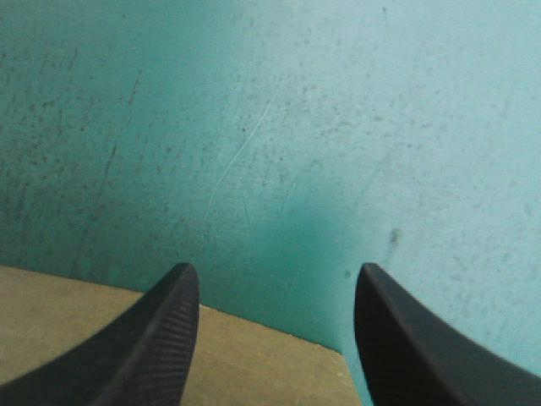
At what distance from the camera does the teal-green cover seen at <254, 127> appear, in centimeters? Answer in JSON.
=> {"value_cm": 27.2}
how much do we translate the arm in the plane perpendicular to the gripper's axis to target the teal-green cover seen at <254, 127>
In centimeters, please. Answer in JSON. Positive means right and down.
=> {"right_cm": -1.1, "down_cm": -1.1}
